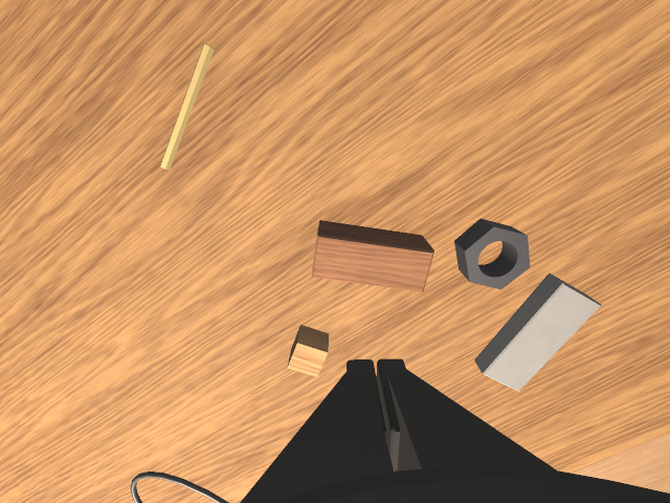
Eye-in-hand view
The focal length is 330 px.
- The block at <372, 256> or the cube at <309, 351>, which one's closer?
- The block.
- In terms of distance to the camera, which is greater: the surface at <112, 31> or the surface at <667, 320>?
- The surface at <667, 320>.
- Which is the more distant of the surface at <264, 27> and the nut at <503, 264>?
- The nut at <503, 264>.
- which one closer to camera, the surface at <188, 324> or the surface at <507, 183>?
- The surface at <507, 183>.
